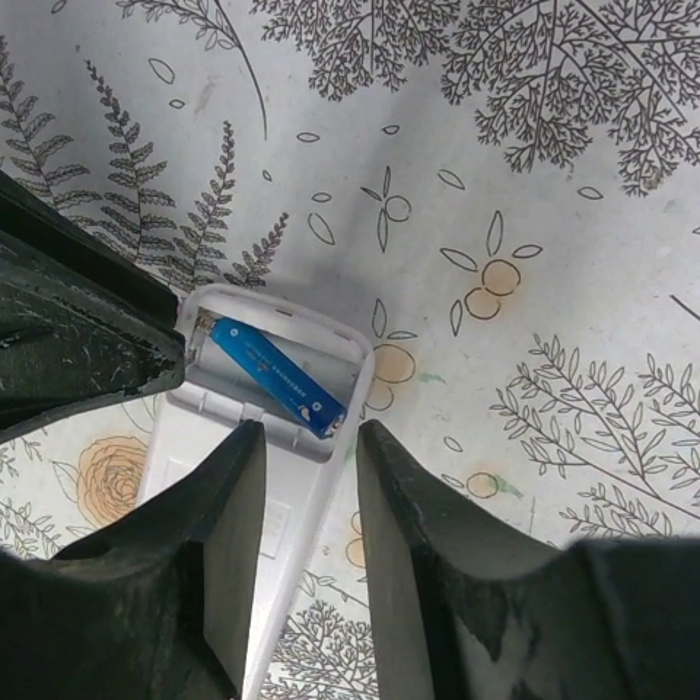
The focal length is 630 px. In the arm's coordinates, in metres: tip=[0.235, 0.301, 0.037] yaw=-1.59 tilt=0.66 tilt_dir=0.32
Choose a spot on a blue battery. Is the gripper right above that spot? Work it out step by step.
Blue battery: pixel (270, 368)
Spot straight below the gripper: (321, 419)
Gap right in the picture ≈ -0.014 m
Gap up in the picture ≈ 0.012 m
Picture right, in the arm's axes = (cos(yaw), sin(yaw)) = (cos(-1.59), sin(-1.59)) = (-0.019, -1.000)
Picture up, in the arm's axes = (-sin(yaw), cos(yaw)) = (1.000, -0.019)
Move = gap right × picture right + gap up × picture up = -0.014 × (-0.019, -1.000) + 0.012 × (1.000, -0.019) = (0.012, 0.014) m
Goal = tip + move = (0.235, 0.301) + (0.012, 0.014) = (0.247, 0.315) m
Length of the move = √(0.012² + 0.014²) = 0.018 m
Lined up (within 0.02 m)? 0.018 < 0.02, so yes
